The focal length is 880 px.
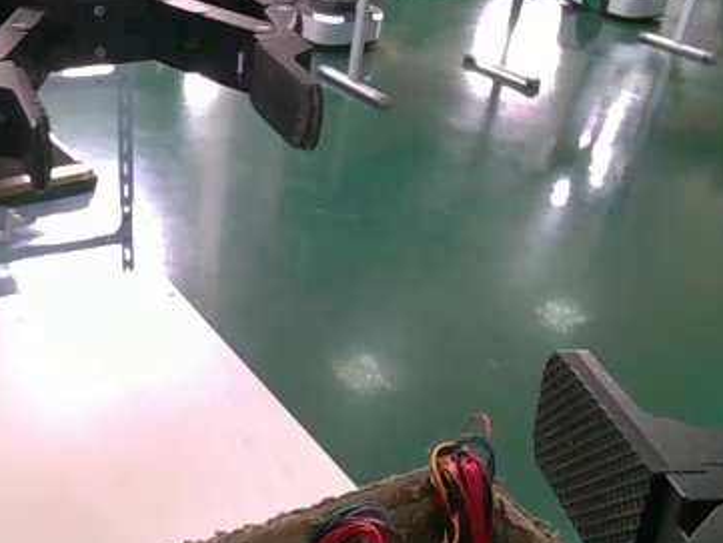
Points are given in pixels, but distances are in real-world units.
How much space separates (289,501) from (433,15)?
4921 millimetres

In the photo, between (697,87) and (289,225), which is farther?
(697,87)

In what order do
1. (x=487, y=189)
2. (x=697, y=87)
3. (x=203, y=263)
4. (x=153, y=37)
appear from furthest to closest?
1. (x=697, y=87)
2. (x=487, y=189)
3. (x=203, y=263)
4. (x=153, y=37)

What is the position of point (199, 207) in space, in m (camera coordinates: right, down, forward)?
(-0.538, -0.210, 2.851)

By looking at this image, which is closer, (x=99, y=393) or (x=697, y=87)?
(x=99, y=393)

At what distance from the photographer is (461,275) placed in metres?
2.725

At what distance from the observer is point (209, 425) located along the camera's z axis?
93.8 centimetres

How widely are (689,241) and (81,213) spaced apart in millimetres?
2165

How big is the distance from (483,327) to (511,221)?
717mm

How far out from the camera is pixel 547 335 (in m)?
2.516

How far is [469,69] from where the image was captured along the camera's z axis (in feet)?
15.075

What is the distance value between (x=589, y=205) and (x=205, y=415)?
8.468 ft

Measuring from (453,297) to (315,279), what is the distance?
39.8 centimetres

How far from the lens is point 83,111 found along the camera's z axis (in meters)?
3.332

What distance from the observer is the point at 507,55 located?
474.4cm

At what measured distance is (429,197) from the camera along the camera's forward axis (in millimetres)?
3192

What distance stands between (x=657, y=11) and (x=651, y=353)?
4.132 meters

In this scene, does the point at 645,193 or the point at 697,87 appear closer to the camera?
the point at 645,193

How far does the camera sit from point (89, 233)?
180.9 cm

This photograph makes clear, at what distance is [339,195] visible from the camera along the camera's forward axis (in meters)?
3.089

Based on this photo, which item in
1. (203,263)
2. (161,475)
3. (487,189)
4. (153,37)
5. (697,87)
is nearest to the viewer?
(153,37)

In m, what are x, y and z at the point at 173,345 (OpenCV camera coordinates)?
(-0.233, 0.091, 1.055)

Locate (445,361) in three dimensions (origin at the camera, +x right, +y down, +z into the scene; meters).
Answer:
(0.204, 0.234, 2.314)
